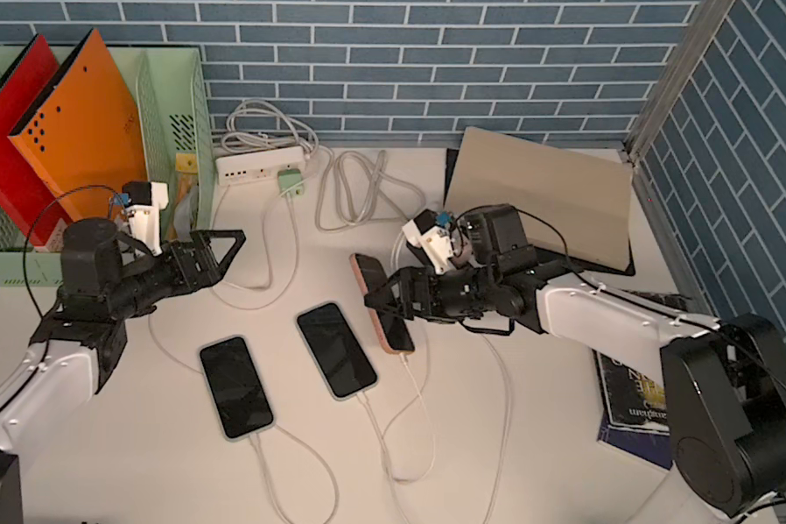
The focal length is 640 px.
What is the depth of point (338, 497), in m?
0.832
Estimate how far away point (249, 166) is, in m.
1.151
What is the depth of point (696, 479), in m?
0.504
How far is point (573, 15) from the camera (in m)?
1.055
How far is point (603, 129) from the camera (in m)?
1.256
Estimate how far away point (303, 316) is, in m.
0.992
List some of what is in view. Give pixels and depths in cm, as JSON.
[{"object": "middle phone green case", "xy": [323, 327], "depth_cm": 99.8}, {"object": "green plastic file basket", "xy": [167, 88], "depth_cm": 104.0}, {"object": "orange file folder", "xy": [80, 145], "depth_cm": 98.9}, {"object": "white power strip", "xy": [256, 172], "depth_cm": 114.8}]
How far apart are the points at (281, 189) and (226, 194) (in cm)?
10.2
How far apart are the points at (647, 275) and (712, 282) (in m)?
0.103
